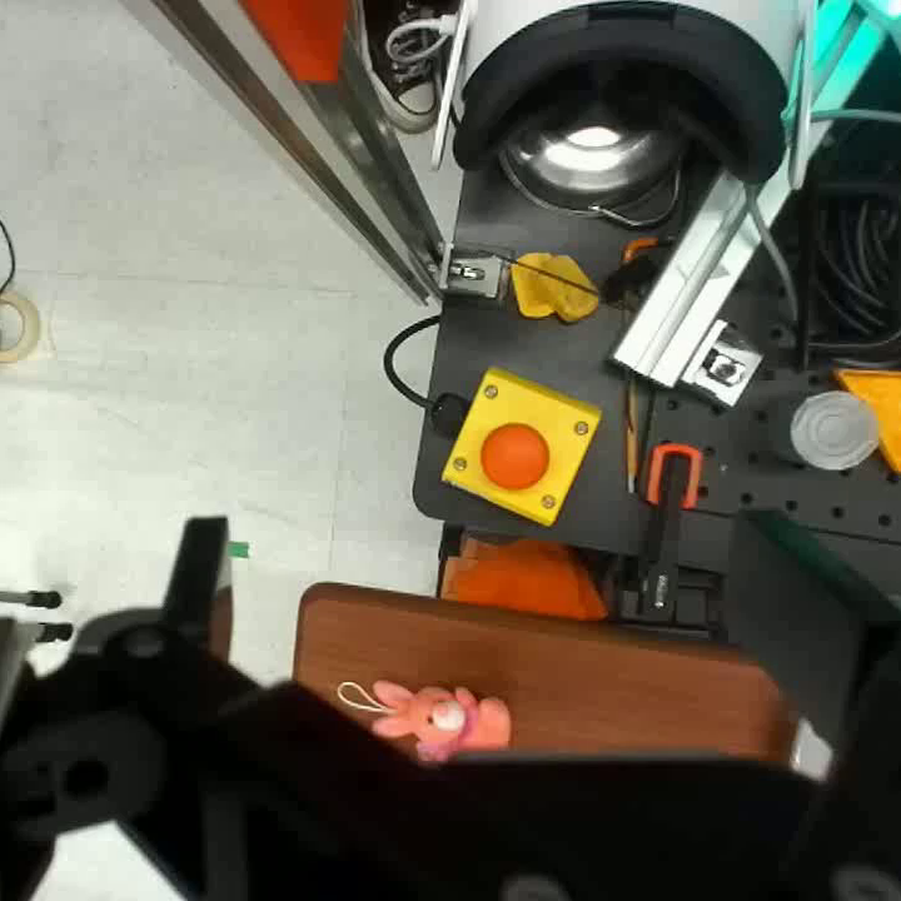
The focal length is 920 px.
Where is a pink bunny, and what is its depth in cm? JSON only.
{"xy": [453, 721], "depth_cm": 54.9}
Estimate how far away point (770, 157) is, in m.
0.463
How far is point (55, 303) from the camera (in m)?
1.470
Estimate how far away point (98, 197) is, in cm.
144.2
